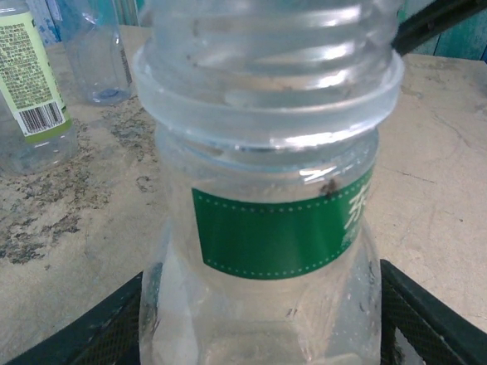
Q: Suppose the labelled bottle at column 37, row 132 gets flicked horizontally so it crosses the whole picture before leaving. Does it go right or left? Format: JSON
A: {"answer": "right"}
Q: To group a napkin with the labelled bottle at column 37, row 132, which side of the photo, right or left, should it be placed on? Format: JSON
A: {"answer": "left"}
